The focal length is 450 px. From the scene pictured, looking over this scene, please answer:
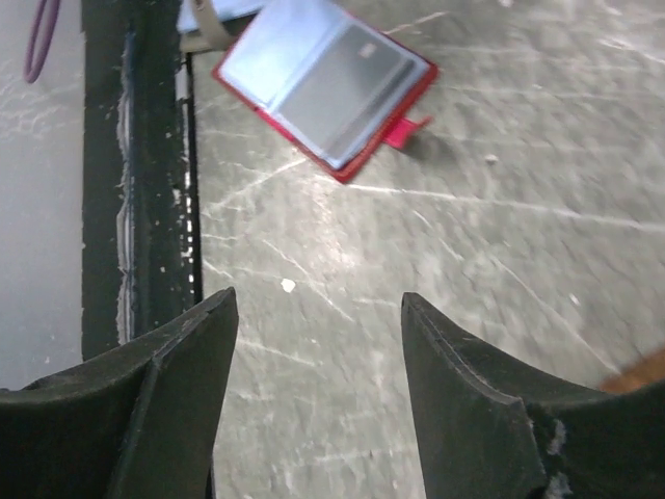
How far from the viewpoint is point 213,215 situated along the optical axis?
35.8 cm

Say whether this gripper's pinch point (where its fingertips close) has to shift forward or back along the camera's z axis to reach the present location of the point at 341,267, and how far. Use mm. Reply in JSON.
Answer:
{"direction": "forward", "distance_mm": 161}

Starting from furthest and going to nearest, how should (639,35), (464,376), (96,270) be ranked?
(96,270)
(639,35)
(464,376)

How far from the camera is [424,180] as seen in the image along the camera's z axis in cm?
30.0

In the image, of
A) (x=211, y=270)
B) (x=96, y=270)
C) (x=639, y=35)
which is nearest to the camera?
(x=639, y=35)

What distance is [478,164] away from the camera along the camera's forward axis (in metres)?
0.289

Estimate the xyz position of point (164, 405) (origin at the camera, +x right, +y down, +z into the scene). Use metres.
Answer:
(-0.033, 0.030, 0.087)

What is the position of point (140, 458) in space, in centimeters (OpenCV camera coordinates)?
(-3.3, 3.6, 7.6)

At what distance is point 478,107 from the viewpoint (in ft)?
0.971

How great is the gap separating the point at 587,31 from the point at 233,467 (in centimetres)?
37.0

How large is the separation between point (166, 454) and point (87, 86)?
45.2 cm

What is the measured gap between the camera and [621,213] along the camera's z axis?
10.01 inches

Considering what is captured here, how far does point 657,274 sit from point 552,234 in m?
0.057

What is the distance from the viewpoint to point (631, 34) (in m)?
0.269

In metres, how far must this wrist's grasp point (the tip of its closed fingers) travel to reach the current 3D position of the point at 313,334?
0.165

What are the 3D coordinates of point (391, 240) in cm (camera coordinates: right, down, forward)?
(3.9, -0.6, 30.1)

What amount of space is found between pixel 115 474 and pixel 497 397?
0.059 meters

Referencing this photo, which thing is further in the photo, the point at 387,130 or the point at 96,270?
the point at 96,270

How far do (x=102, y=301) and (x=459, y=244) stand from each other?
29.4 centimetres

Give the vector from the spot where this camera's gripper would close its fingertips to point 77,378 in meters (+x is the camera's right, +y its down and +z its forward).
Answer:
(-0.039, 0.005, -0.070)

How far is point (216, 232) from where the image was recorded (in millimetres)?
354

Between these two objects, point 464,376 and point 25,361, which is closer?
point 464,376

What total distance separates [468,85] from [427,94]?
0.027m

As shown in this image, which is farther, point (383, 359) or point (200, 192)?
point (200, 192)

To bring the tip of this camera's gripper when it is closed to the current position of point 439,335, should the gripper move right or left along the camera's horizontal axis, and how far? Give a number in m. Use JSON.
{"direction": "right", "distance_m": 0.030}

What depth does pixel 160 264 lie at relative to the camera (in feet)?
1.209

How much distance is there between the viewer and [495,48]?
0.980 ft
